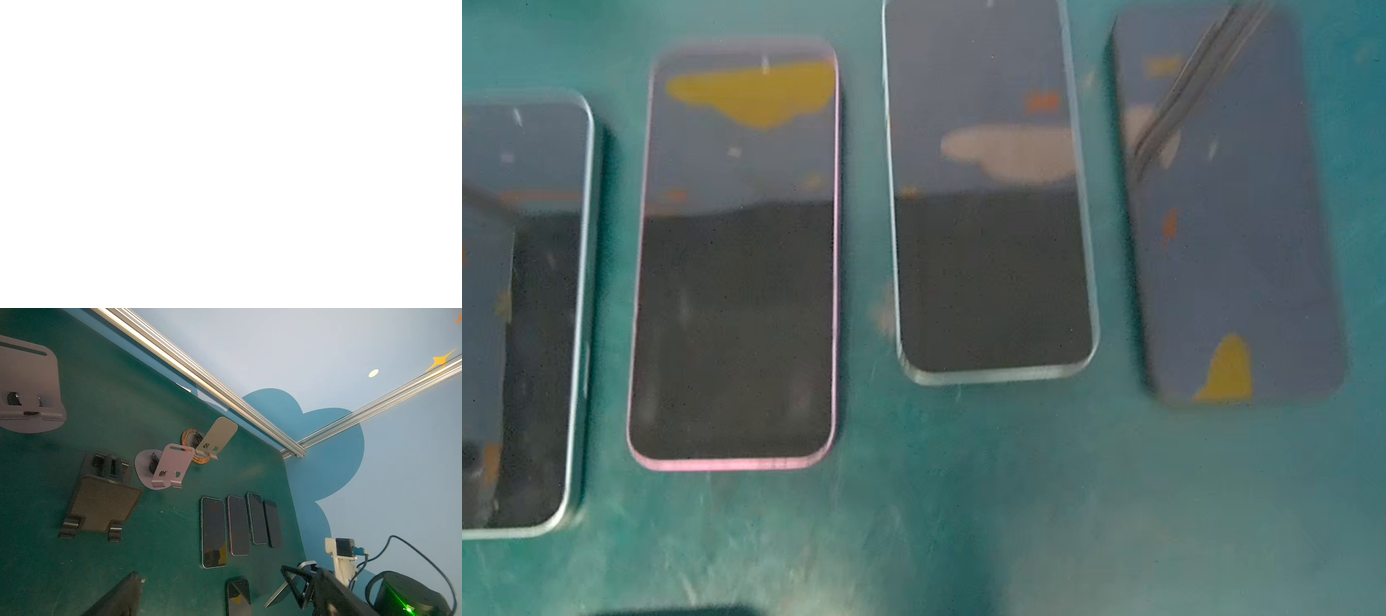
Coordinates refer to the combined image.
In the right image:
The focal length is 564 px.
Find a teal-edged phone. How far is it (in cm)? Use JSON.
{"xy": [472, 323], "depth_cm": 20.0}
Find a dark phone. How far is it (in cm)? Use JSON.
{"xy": [1230, 199], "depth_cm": 21.2}
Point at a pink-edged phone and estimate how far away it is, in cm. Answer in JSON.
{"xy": [734, 261], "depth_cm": 20.4}
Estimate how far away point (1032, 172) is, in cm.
21.2
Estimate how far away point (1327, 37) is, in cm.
22.8
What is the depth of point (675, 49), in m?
0.221
